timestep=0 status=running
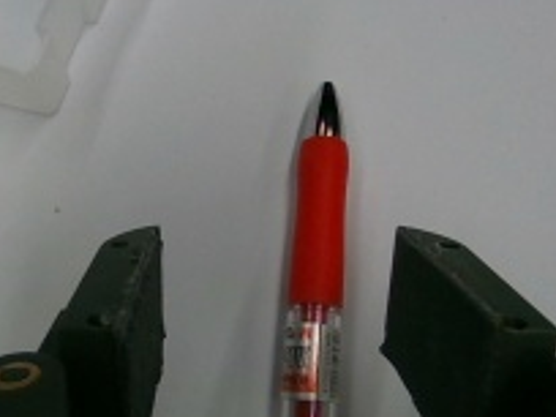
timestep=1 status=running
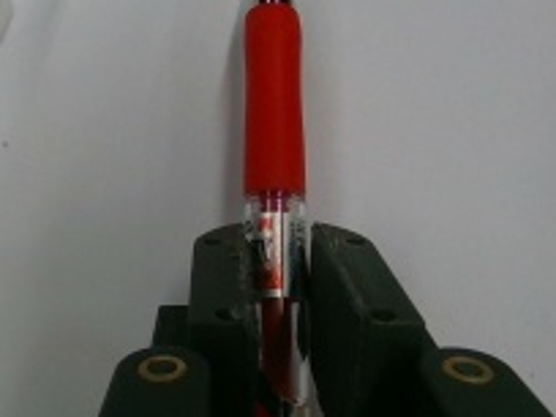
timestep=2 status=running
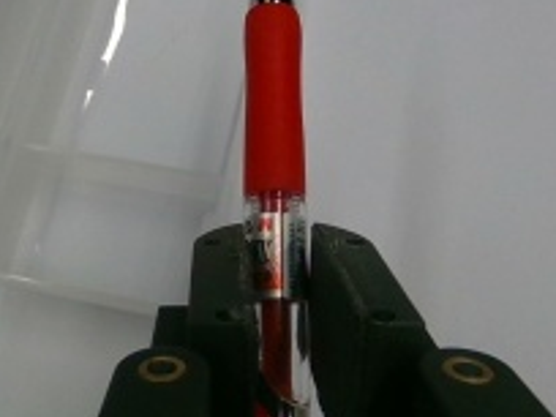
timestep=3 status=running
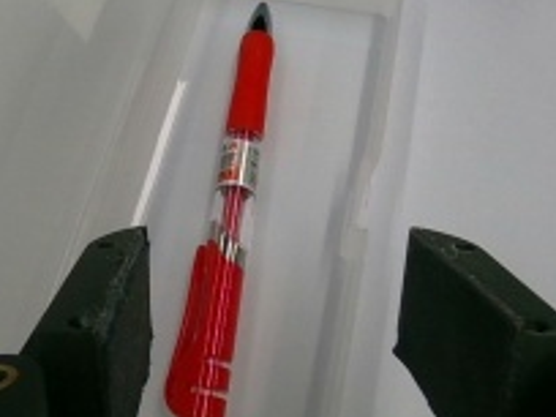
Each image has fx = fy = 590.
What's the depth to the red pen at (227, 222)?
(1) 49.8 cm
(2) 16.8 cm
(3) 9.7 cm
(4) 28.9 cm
2
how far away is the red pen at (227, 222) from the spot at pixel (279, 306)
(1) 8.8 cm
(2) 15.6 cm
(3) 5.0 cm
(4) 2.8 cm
4
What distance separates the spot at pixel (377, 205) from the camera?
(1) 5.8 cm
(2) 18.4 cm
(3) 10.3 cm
2
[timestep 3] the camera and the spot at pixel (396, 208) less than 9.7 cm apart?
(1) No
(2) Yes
1
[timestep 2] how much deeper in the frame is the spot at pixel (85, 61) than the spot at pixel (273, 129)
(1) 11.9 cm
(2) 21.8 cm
1
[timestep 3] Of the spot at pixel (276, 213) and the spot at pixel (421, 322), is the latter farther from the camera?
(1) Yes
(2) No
2
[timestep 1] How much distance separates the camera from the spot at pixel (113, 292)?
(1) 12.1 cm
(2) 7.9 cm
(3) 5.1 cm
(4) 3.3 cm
1
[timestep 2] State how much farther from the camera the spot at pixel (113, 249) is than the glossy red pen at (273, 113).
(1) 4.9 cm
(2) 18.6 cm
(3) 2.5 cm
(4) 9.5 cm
4
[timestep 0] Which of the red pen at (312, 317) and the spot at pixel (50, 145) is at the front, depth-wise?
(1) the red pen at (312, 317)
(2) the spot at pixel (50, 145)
1
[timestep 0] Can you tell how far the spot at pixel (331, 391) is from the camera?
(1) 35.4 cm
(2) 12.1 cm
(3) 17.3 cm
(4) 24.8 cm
2
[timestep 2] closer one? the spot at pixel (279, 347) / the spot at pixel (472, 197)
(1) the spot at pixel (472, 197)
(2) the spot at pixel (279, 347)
2
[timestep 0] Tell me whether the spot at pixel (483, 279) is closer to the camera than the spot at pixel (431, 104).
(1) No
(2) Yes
2
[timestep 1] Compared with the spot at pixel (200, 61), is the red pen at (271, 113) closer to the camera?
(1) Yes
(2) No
1
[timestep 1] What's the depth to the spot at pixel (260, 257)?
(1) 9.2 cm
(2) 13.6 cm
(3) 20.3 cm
1
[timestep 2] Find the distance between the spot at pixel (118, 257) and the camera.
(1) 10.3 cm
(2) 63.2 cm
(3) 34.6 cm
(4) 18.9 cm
4
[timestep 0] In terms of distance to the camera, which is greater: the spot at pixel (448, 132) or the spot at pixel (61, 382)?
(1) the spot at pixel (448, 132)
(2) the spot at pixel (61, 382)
1
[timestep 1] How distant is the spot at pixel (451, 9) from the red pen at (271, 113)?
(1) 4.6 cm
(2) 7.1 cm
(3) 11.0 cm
2
